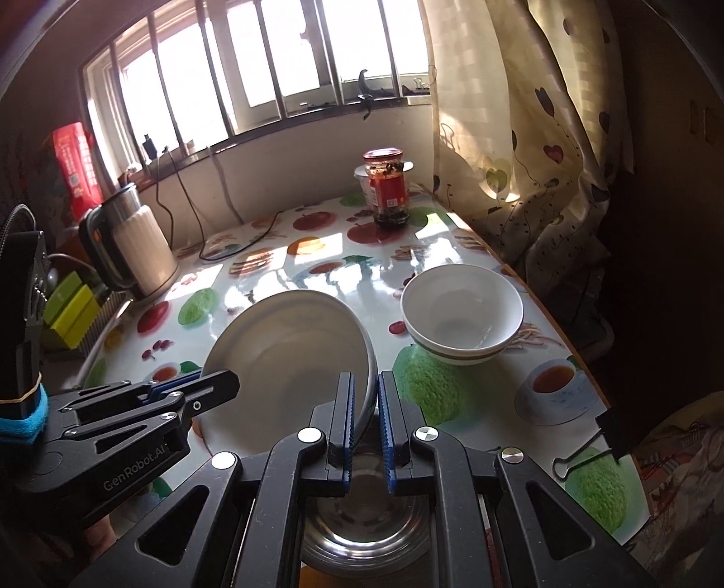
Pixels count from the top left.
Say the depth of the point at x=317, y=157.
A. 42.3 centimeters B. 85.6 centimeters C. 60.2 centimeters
C
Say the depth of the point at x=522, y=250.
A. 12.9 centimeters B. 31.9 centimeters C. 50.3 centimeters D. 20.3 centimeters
C
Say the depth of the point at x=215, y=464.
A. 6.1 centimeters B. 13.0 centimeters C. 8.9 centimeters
A
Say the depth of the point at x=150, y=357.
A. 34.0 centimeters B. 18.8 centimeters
A
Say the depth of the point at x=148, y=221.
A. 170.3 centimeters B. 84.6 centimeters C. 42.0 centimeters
C
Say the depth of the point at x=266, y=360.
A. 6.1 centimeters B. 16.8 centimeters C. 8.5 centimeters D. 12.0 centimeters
B
